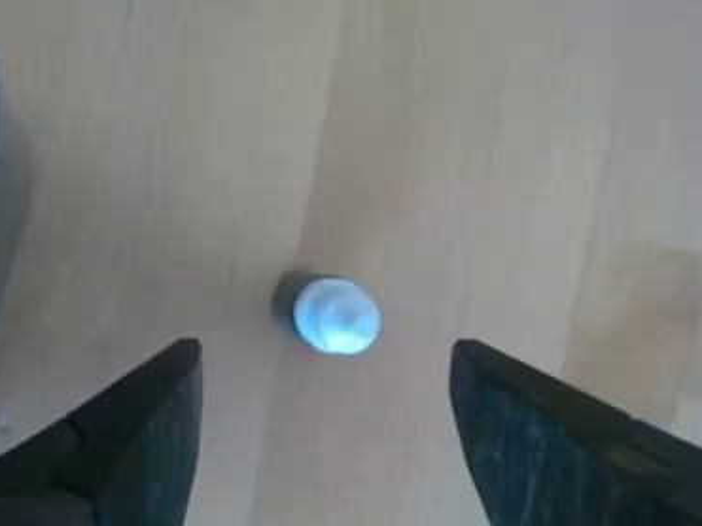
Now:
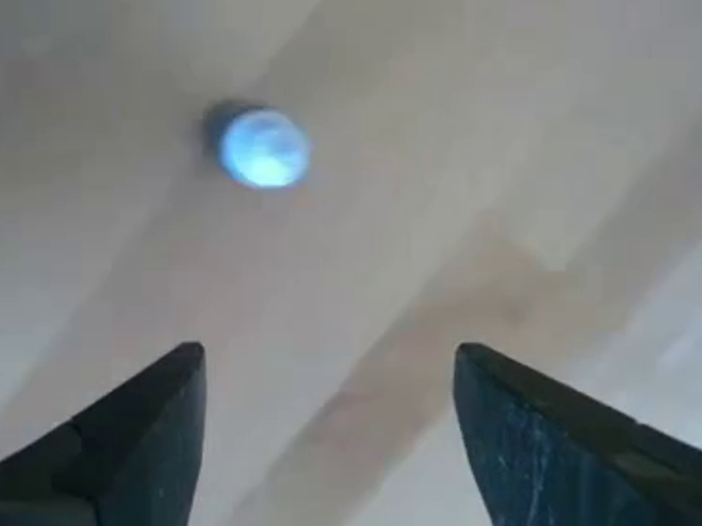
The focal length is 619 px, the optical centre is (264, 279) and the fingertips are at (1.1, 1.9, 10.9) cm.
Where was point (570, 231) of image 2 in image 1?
[692, 223]
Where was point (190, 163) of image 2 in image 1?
[279, 351]
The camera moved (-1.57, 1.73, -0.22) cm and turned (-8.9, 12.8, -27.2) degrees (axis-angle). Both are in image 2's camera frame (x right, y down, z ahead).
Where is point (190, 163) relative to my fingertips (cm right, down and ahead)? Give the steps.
Match in image 1: (279, 351)
Lens distortion: small
Without the rotation = (279, 351) rotated by (8.9, -12.8, 27.2) degrees = (132, 224)
Parallax in y = 224 − 163 = 61 px
Pixels from centre = 224 − 279 = -55 px
Depth = (focal length × move down − pixels from centre × move ahead) / parallax = (619 × 1.73 − (-55) × (-0.22)) / 61 = (1070.87 − 12.1) / 61 = 1058.77 / 61 = 17.4 cm
Right of the camera = (x − centre x) × depth / focal length = (190 − 264) × 17.4 / 619 = -2.1 cm
Down from the camera = (y − centre y) × depth / focal length = (163 − 279) × 17.4 / 619 = -3.3 cm
Offset = (right, down, depth) − fingertips = (-2.1, -3.3, 17.4) − (1.1, 1.9, 10.9) = (-3.2, -5.2, 6.5) cm
Is that point where the fingertips would close? no
